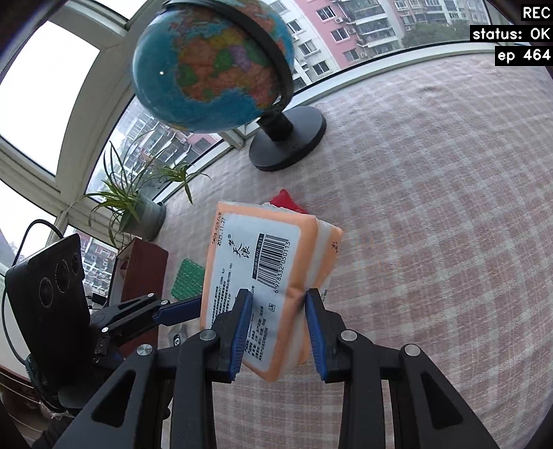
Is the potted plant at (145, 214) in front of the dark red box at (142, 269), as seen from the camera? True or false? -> false
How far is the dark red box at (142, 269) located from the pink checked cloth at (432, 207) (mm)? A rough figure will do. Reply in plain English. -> As the crow flies, the dark red box at (142, 269) to the pink checked cloth at (432, 207) is 553 millimeters.
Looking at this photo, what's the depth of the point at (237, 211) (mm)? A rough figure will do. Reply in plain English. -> The depth at the point at (237, 211) is 139 millimeters.
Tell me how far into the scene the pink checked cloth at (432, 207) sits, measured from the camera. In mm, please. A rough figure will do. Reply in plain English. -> The distance from the camera to the pink checked cloth at (432, 207) is 194 millimeters.
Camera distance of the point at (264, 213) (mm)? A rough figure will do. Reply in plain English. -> The point at (264, 213) appears at a camera distance of 127 millimeters.
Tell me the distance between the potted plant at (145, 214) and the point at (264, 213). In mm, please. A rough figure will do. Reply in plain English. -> From the potted plant at (145, 214) to the point at (264, 213) it is 591 millimeters.
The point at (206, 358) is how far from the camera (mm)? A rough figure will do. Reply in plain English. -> The point at (206, 358) appears at a camera distance of 67 millimeters.
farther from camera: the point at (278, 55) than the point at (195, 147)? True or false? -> false
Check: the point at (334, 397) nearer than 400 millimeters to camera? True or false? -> true
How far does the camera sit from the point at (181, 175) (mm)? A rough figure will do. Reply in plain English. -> The camera is separated from the point at (181, 175) by 496 millimeters.
